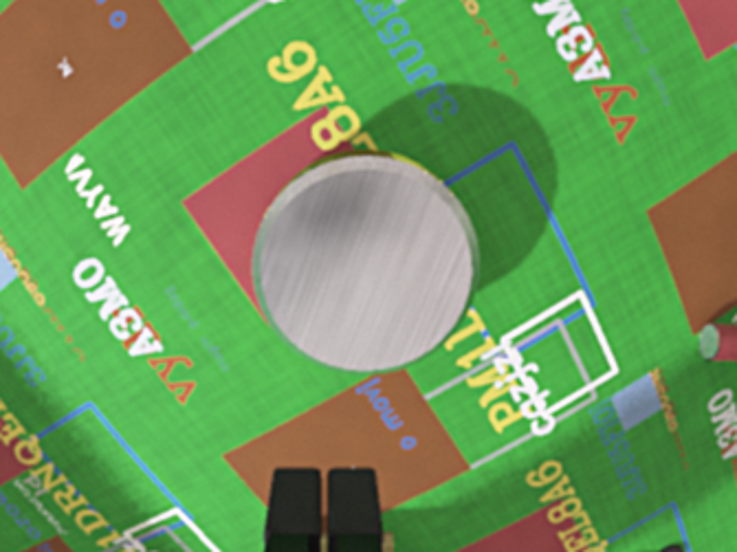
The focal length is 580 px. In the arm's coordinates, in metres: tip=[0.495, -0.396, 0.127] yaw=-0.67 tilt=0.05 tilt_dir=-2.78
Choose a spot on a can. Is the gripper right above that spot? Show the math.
Can: at (366, 262)
Where the gripper would land: (336, 296)
Gap right in the image ≈ 0.011 m
Gap up in the image ≈ 0.013 m
Image right, in the arm's axes = (cos(yaw), sin(yaw)) = (cos(-0.67), sin(-0.67)) = (0.784, -0.621)
Image up, in the arm's axes = (-sin(yaw), cos(yaw)) = (0.621, 0.784)
Move = gap right × image right + gap up × image up = 0.011 × (0.784, -0.621) + 0.013 × (0.621, 0.784) = (0.017, 0.003) m
New position = tip + move = (0.495, -0.396) + (0.017, 0.003) = (0.512, -0.393) m
Distance to move = √(0.017² + 0.003²) = 0.017 m
Lined up (within 0.02 m)? 0.017 < 0.02, so yes
